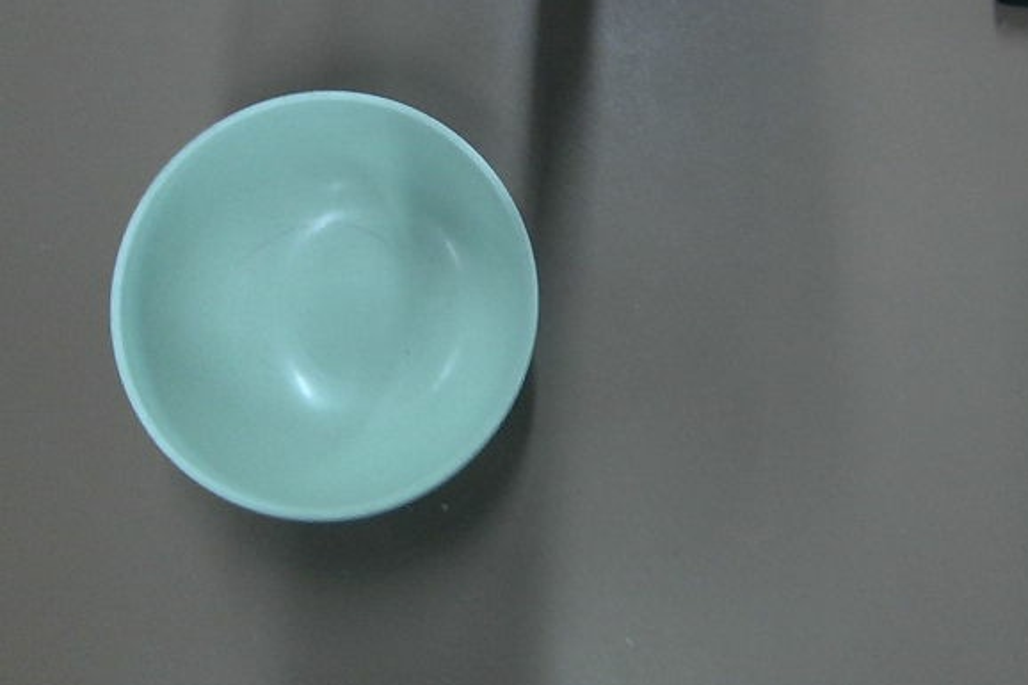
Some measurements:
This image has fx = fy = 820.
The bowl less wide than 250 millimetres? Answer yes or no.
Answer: Yes
